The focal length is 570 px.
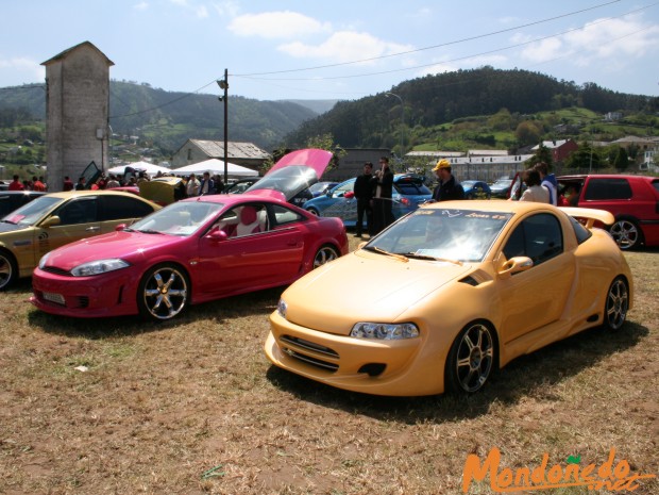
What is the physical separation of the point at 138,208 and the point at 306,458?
6.86 m

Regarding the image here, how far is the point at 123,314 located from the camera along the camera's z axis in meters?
5.90

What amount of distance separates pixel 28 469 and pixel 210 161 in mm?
30397

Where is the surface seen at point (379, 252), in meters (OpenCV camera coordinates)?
(0.45, 0.05, 5.09)

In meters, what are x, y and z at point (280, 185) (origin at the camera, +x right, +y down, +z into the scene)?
(-0.90, -1.13, 10.37)

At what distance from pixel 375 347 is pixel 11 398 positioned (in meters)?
2.71

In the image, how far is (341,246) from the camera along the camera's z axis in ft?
26.6

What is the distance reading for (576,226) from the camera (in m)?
5.50

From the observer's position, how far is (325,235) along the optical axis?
25.9ft

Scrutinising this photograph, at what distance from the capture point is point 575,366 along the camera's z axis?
15.7ft

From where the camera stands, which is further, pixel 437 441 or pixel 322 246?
pixel 322 246

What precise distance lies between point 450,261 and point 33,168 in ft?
283

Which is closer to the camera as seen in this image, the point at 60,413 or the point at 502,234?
the point at 60,413

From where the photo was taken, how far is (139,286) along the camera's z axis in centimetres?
596

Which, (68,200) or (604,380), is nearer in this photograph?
(604,380)

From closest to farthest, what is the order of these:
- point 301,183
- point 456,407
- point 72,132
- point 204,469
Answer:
point 204,469 → point 456,407 → point 301,183 → point 72,132

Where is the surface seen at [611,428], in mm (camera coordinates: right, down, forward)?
(1820, 1166, 3656)

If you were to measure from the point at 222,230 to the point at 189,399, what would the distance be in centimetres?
320

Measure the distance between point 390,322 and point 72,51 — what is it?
33673mm

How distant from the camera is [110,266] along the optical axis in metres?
5.86

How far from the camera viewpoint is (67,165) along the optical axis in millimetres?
31844

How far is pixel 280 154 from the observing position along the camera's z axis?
50.3m

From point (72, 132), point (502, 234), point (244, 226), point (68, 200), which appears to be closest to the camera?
point (502, 234)
